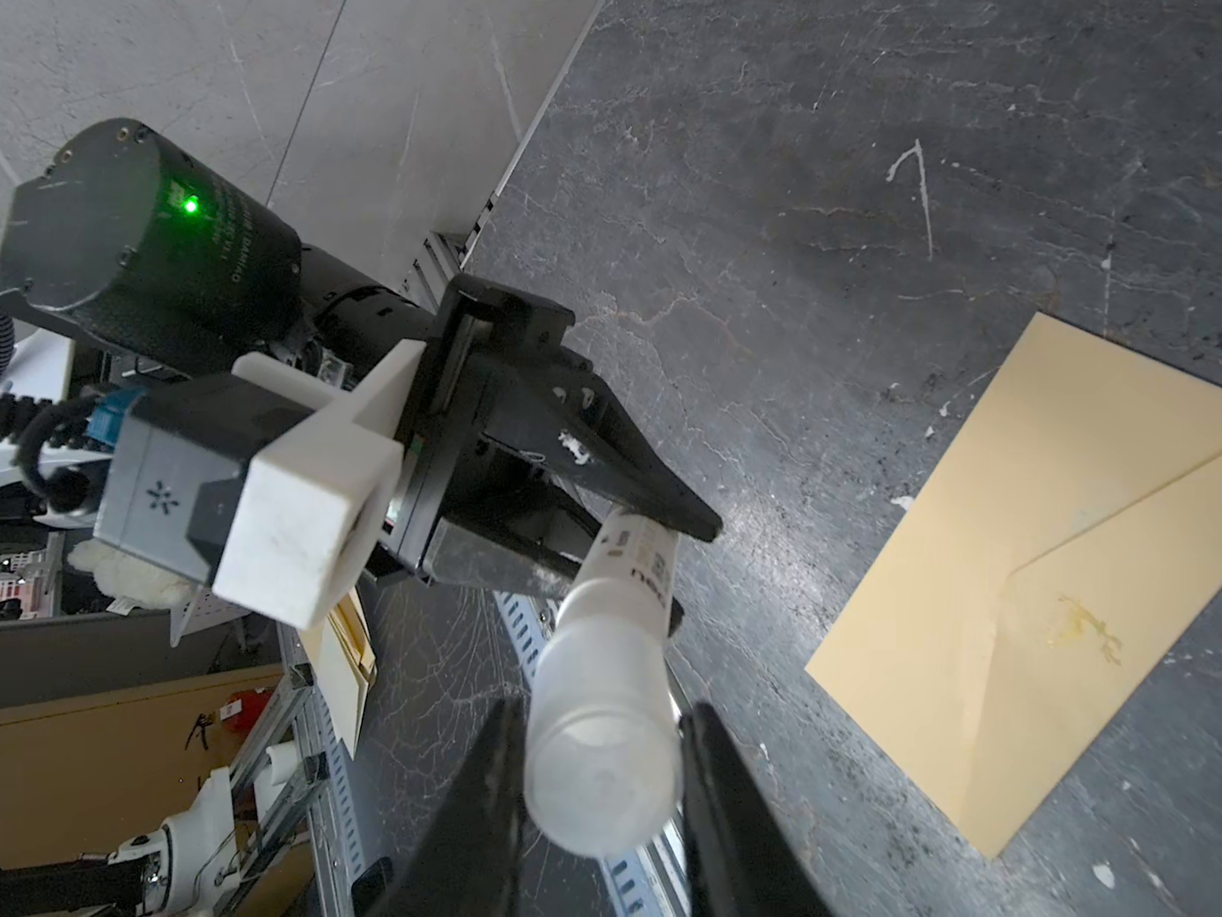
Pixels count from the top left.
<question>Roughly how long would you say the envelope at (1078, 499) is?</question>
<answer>around 0.219 m</answer>
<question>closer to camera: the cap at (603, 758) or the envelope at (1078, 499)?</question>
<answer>the cap</answer>
